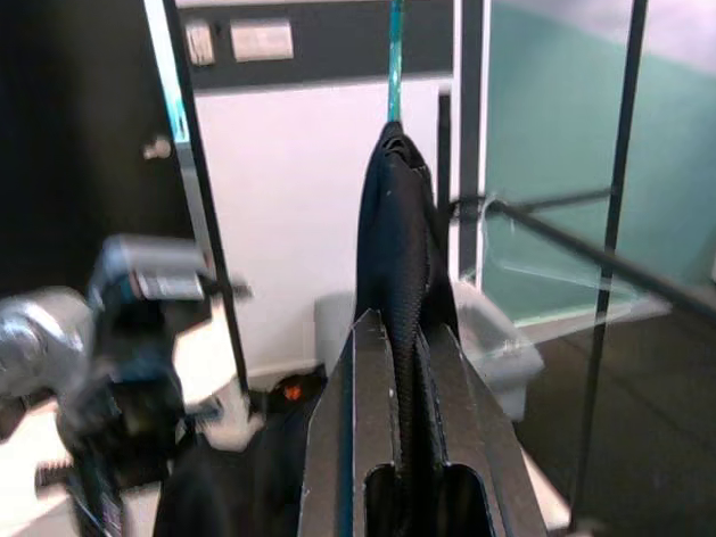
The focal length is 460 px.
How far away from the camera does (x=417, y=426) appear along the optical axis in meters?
0.076

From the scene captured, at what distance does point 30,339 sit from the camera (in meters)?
0.320

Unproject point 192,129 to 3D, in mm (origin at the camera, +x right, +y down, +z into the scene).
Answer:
(-400, -339, 1104)

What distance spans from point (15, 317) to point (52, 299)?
0.089 feet

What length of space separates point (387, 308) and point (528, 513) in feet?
0.138

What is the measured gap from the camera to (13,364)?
0.320 meters

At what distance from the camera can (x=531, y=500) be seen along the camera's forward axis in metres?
0.063

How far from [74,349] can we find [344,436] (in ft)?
1.047

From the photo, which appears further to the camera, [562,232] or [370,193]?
[562,232]

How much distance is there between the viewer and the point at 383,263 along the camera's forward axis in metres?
0.100

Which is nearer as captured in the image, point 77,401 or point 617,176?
point 77,401

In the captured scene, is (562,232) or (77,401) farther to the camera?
(562,232)

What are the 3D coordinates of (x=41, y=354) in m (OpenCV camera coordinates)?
(-0.223, 0.060, 0.323)

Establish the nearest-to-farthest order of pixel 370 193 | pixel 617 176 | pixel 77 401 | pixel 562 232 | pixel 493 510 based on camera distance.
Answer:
1. pixel 493 510
2. pixel 370 193
3. pixel 77 401
4. pixel 562 232
5. pixel 617 176

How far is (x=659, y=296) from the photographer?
50.1 centimetres

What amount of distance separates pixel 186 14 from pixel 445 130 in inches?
27.99

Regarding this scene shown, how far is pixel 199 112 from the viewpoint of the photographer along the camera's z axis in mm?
1099

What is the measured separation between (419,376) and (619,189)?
905 millimetres

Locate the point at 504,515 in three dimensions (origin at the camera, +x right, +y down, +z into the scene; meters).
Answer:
(0.020, 0.033, 0.063)

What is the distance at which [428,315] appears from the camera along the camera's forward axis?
0.316 feet

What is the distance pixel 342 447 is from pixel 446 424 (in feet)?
0.054

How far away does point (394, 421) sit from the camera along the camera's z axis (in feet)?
0.227

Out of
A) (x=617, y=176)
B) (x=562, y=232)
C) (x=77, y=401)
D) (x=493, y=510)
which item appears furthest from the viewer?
(x=617, y=176)
